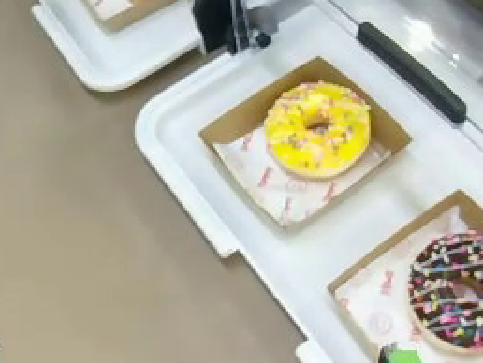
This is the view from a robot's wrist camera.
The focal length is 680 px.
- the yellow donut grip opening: 9.3 cm
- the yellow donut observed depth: 58.9 cm
